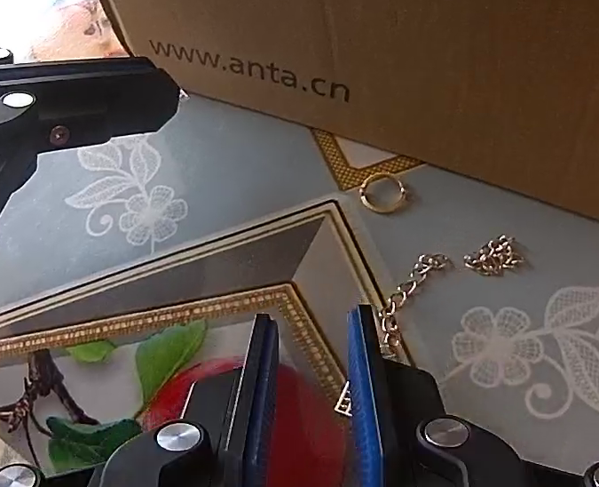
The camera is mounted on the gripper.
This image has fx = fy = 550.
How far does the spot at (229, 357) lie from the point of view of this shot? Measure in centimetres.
approximately 15.7 cm
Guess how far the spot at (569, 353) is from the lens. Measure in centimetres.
approximately 14.0 cm
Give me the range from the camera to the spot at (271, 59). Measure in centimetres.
approximately 17.2 cm
